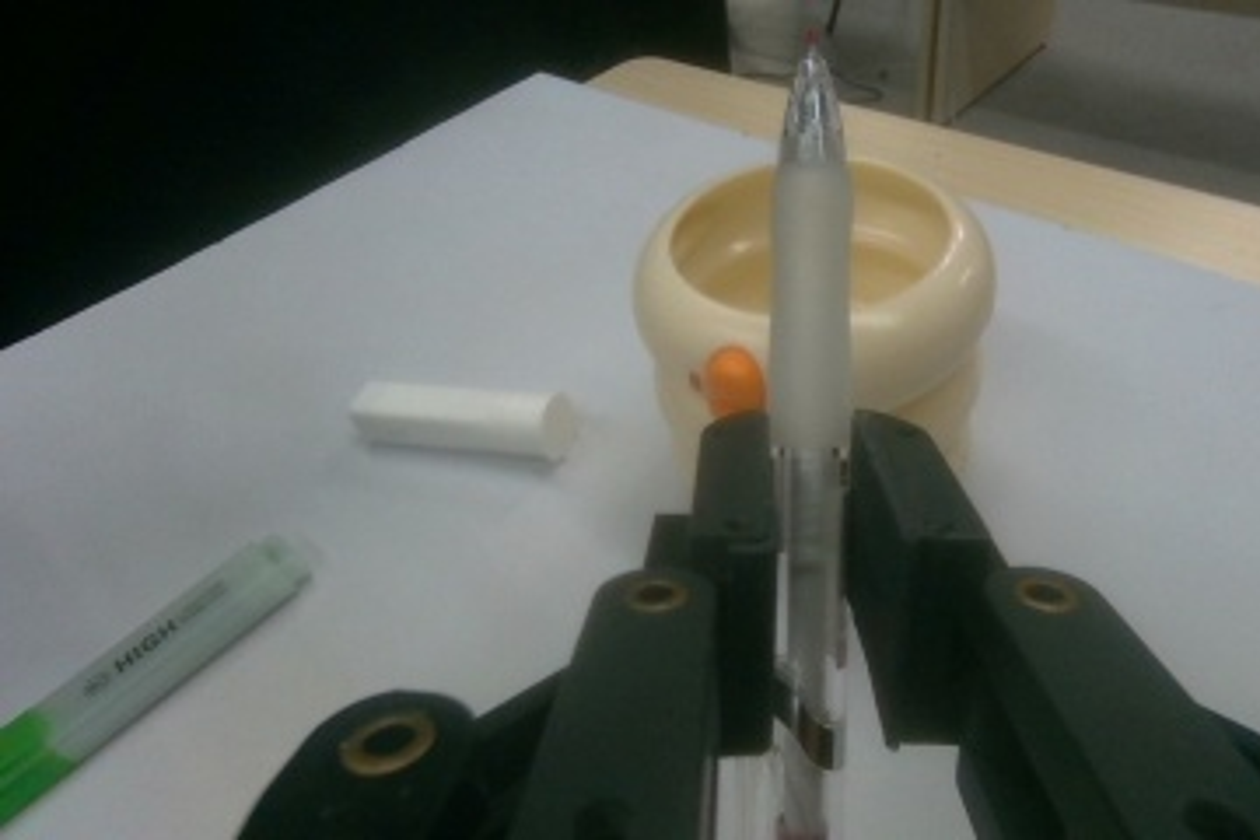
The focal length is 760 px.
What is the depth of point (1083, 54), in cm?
200.1
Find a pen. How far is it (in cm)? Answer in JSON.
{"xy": [68, 726], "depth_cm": 23.0}
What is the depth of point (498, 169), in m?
0.47
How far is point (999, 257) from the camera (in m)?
0.36
